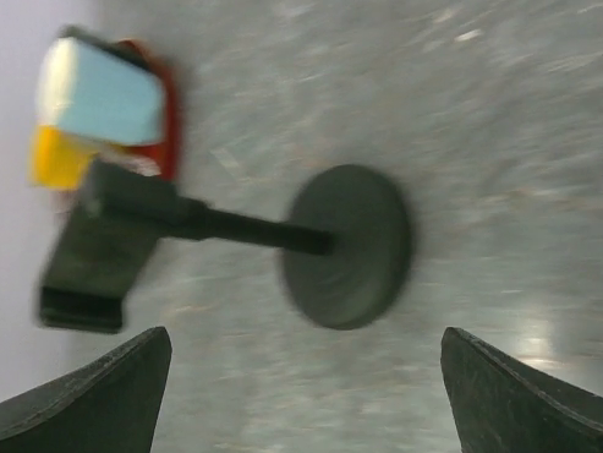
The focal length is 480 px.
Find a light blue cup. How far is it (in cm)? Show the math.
Position in the image: (94, 94)
Opposite edges: (40, 79), (162, 105)
Size in the image = sqrt((162 - 40)^2 + (105 - 79)^2) = 125 px
Physical size: about 11.9 cm
Depth = focal length * physical size / size in the image = 480 * 11.9 / 125 = 45.7 cm
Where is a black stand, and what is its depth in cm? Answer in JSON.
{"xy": [344, 241], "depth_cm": 30.7}
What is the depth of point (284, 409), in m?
0.359
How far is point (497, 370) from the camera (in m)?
0.107
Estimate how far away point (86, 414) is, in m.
0.095
